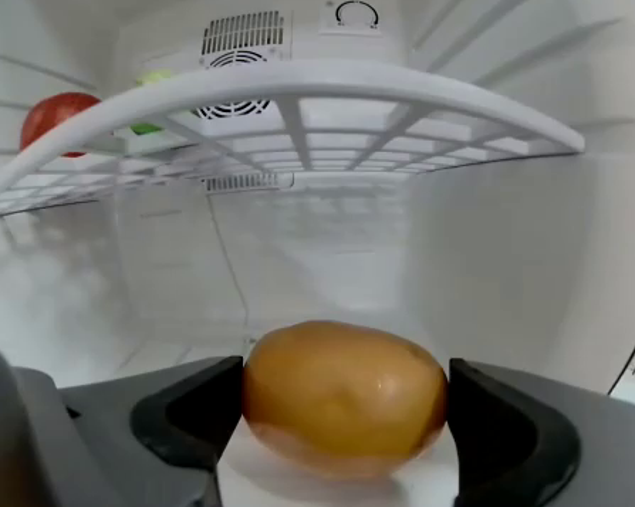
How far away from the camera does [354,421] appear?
0.241 ft

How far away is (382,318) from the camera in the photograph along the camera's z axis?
22.9cm

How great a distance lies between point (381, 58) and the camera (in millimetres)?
167

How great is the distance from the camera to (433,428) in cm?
7.4

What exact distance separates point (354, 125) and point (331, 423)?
0.113m

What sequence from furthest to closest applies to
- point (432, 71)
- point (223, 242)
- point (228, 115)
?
point (223, 242)
point (228, 115)
point (432, 71)

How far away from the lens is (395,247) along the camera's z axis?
22.1 centimetres

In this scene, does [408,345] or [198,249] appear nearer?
[408,345]

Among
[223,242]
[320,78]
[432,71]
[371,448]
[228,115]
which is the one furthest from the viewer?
[223,242]

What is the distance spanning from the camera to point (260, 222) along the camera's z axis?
217 millimetres

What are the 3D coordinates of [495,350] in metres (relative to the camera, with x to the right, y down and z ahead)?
(0.104, 0.058, 0.096)

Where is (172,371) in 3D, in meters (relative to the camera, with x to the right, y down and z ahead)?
(-0.065, 0.051, 0.080)

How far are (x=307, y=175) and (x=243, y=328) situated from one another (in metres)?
0.180

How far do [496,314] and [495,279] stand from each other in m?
0.021

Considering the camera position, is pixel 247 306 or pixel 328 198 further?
pixel 247 306

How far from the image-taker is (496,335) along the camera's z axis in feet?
0.315

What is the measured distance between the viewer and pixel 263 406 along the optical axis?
8.5cm

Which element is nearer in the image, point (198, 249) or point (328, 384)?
point (328, 384)

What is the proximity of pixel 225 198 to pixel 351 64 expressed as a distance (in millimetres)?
202

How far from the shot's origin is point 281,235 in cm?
22.0

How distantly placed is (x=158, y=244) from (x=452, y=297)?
11.81 inches

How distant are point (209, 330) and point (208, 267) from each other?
0.236 feet

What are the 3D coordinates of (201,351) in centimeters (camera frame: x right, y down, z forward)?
(-12.1, 9.9, 19.9)
